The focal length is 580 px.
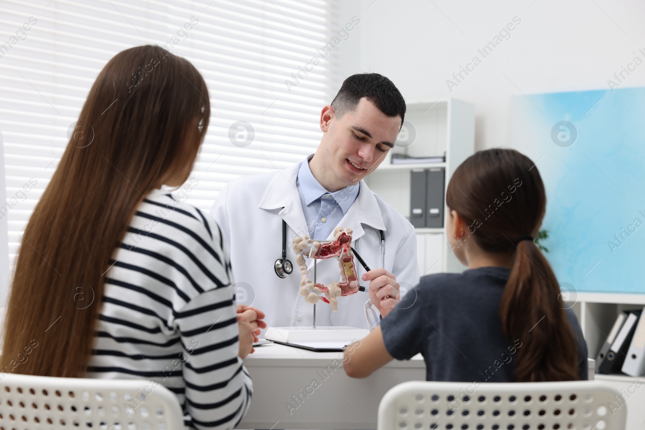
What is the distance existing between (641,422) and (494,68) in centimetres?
232

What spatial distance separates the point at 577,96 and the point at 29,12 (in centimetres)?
306

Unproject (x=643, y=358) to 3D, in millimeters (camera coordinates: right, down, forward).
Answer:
(1679, 749, 3033)

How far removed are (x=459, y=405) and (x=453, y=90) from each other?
3463 mm

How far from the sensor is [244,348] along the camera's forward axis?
122cm

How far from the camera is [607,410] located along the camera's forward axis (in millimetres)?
943

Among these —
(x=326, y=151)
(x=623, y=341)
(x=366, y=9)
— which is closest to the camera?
(x=326, y=151)

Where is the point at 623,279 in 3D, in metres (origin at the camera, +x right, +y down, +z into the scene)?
(1.74, 0.37, 3.36)

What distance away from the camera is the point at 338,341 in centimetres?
147

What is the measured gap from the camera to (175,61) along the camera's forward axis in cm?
108

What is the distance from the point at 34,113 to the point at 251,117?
1337mm

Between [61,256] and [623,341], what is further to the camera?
[623,341]

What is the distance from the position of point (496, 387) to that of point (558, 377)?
26cm

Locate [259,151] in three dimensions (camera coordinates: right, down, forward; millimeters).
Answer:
(-408, -409, 3721)

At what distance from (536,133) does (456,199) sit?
277cm

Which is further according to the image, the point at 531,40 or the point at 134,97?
the point at 531,40

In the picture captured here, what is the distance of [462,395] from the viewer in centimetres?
88

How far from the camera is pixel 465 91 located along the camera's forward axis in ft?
13.2

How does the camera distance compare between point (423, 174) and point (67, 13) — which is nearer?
point (67, 13)

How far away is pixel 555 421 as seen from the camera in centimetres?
93

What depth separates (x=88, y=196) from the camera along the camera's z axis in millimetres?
1009

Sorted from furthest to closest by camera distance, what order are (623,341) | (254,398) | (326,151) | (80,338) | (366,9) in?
1. (366,9)
2. (623,341)
3. (326,151)
4. (254,398)
5. (80,338)

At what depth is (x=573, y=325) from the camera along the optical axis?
117 centimetres
